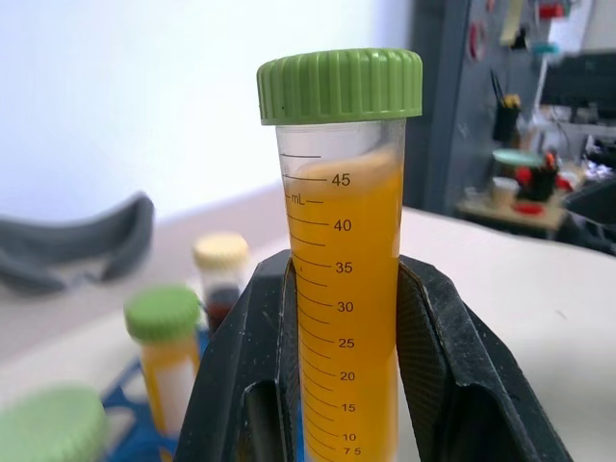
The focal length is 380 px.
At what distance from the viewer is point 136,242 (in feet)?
1.440

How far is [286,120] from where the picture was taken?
71 mm

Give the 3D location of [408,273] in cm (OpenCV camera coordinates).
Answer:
(2.2, 1.0, 8.4)

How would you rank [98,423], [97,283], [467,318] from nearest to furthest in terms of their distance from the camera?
[467,318] < [98,423] < [97,283]

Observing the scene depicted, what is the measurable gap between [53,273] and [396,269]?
448mm

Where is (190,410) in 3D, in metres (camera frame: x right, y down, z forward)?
(-0.017, 0.026, 0.055)

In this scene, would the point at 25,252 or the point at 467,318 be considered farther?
the point at 25,252

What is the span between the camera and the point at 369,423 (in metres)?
0.096

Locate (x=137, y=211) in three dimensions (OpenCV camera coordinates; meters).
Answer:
(-0.212, -0.024, 0.469)

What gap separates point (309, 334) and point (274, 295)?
0.021 m

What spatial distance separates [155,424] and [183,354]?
0.050m

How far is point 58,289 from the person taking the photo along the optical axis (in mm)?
410

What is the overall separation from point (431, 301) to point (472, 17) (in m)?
1.274

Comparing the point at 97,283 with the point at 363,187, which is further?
the point at 97,283

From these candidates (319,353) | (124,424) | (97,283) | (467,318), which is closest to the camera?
(467,318)

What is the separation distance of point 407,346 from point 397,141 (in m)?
0.043

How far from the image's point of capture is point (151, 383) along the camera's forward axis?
0.195m

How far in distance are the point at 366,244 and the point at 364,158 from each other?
1.8 centimetres

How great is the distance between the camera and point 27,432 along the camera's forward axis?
12.0cm

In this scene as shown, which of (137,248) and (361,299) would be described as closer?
(361,299)

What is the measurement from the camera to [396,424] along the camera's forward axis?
104mm

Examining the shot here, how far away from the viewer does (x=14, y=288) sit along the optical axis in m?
0.412

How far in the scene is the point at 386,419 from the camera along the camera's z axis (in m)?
0.098
